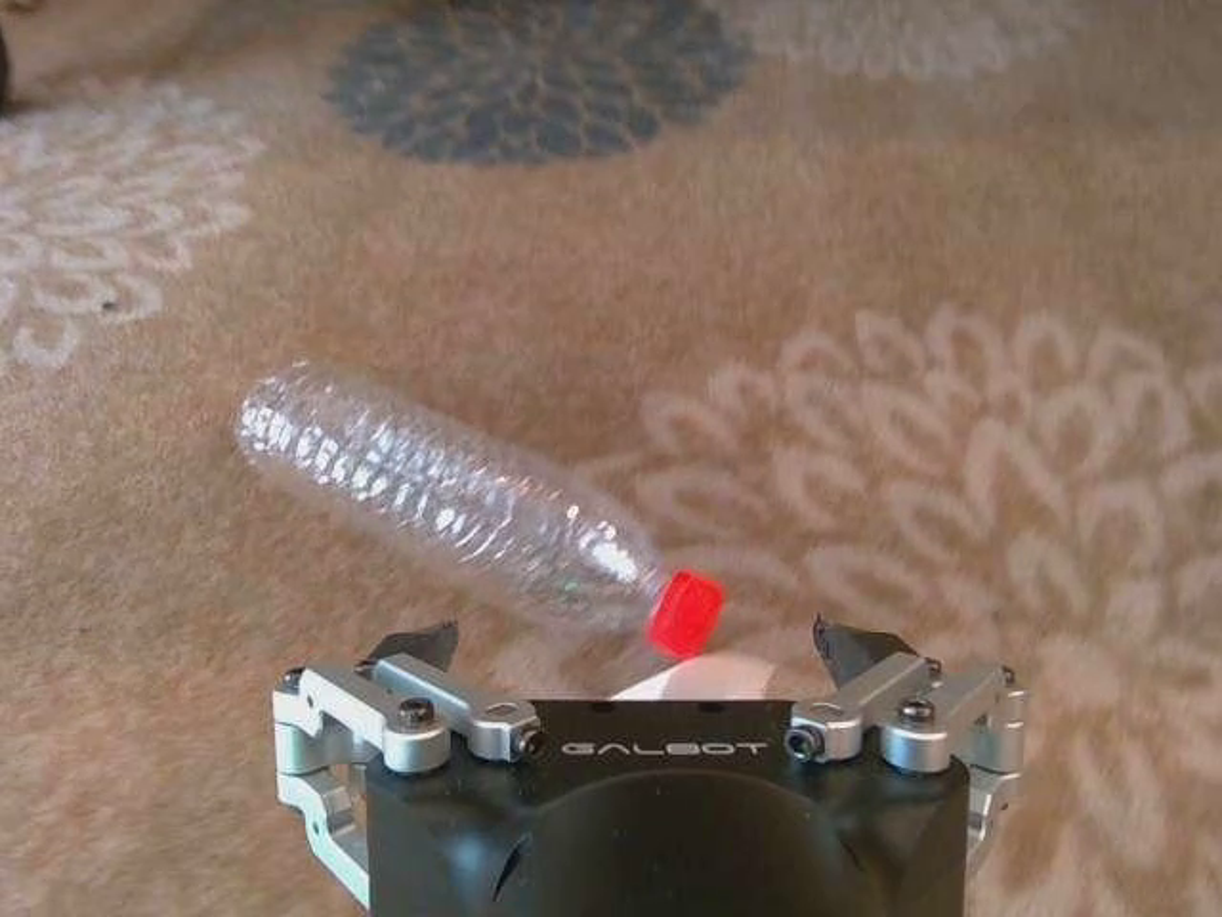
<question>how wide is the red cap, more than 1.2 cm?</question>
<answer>Yes</answer>
